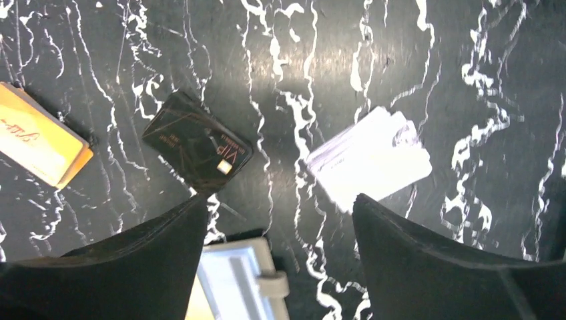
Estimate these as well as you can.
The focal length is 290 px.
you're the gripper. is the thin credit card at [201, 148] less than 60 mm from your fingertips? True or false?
false
